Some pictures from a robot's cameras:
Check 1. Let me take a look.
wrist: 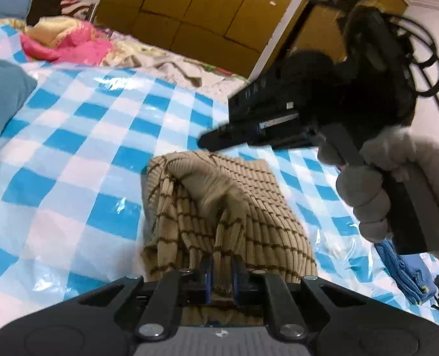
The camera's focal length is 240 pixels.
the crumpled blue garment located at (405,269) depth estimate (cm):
38.6
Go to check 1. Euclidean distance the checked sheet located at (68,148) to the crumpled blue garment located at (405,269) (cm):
68.1
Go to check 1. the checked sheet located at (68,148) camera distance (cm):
28.6
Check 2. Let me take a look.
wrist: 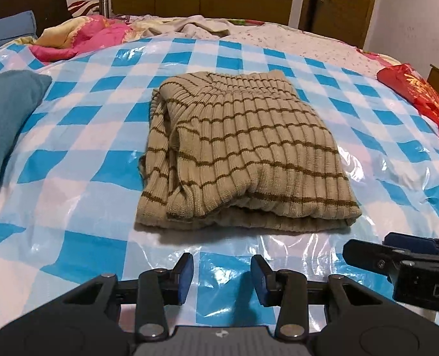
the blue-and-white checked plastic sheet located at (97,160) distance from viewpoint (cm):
23.3
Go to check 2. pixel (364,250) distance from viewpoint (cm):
12.3
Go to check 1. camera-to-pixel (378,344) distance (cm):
4.1
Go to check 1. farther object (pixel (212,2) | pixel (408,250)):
pixel (212,2)
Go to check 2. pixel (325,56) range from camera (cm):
68.6
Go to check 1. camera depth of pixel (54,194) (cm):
21.7
